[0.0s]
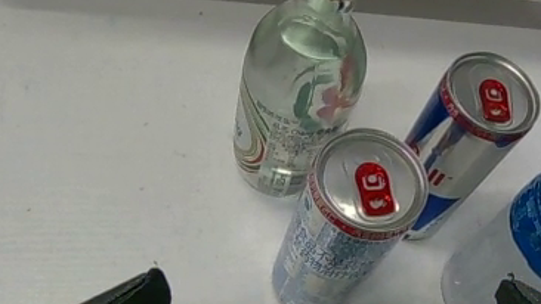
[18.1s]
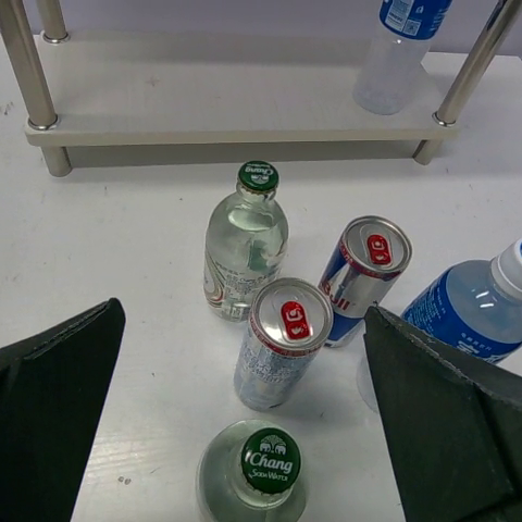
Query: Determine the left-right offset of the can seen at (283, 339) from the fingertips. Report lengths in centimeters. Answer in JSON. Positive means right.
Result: {"right_cm": 2.0}
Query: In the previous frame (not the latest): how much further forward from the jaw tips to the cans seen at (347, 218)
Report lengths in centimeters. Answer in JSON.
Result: {"value_cm": 7.3}
